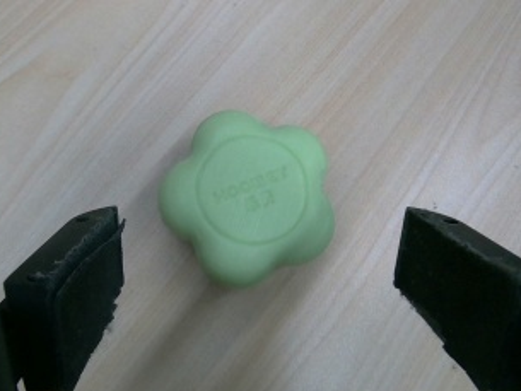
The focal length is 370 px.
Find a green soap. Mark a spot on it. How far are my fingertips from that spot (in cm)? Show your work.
Where the fingertips would meet: at (258, 229), depth: about 11.4 cm
Green soap: at (243, 200), depth: about 12.7 cm
Forward = object depth - fingertip depth = 12.7 - 11.4 = 1.3 cm
Right of the fingertips: about -0.4 cm
Down from the fingertips: about -0.9 cm
Total distance = sqrt(forward^2 + right^2 + down^2) = sqrt(1.3^2 + (-0.4)^2 + (-0.9)^2) = 1.6 cm
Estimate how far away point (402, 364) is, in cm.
15.4
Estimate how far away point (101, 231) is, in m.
0.084
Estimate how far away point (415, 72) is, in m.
0.179
